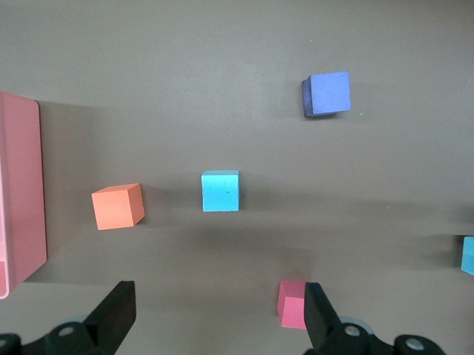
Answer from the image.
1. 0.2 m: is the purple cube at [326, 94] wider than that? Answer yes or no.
no
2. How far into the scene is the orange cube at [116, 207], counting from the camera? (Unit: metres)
~0.463 m
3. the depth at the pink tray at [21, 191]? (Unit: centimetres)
~45.7 cm
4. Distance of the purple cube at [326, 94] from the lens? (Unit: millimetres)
~438 mm
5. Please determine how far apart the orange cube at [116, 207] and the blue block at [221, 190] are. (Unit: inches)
~6.8 in
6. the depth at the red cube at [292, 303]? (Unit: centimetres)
~49.2 cm
